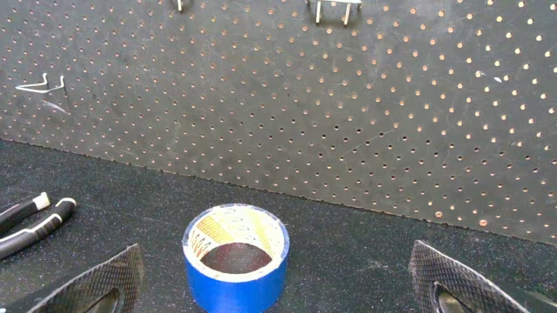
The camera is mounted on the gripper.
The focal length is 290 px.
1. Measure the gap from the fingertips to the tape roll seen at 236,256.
205 millimetres
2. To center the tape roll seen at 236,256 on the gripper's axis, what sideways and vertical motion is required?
left: 44 millimetres / down: 149 millimetres
